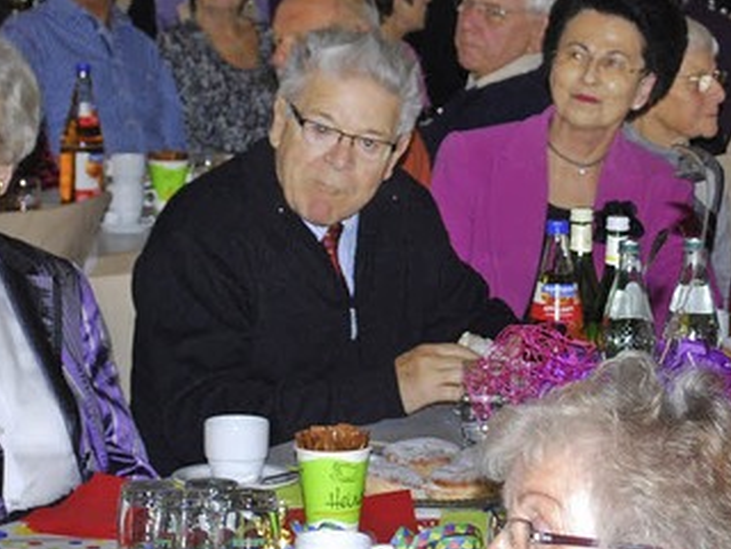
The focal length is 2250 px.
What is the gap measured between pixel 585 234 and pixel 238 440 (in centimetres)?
110

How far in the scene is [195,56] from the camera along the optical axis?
730 centimetres

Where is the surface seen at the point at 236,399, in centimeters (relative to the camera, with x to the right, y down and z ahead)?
(-21, 20, 369)

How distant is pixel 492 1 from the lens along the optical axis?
6.37 meters

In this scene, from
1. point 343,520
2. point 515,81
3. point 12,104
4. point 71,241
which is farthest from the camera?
point 515,81

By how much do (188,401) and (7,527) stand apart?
670 mm

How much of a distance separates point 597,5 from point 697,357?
1.48 meters

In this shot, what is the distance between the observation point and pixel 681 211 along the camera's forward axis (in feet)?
15.7

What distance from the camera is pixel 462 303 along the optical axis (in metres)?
4.21

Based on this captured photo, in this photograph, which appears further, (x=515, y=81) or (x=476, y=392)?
(x=515, y=81)

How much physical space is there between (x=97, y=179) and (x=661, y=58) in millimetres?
1523

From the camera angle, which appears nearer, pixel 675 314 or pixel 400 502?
pixel 400 502

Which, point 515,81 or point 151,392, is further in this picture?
point 515,81

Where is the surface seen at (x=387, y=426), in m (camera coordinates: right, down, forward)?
(0.04, 0.25, 3.67)

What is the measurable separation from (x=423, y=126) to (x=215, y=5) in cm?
172

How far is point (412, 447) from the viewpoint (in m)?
3.39

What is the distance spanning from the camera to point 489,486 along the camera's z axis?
10.5 ft

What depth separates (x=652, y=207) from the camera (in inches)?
188

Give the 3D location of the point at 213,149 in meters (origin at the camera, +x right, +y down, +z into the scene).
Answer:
(-0.48, -0.40, 7.19)

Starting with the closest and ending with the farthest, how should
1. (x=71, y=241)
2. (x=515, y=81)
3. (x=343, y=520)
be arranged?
1. (x=343, y=520)
2. (x=71, y=241)
3. (x=515, y=81)

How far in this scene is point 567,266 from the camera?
161 inches

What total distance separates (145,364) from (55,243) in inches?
28.2

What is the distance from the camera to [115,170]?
5642 mm
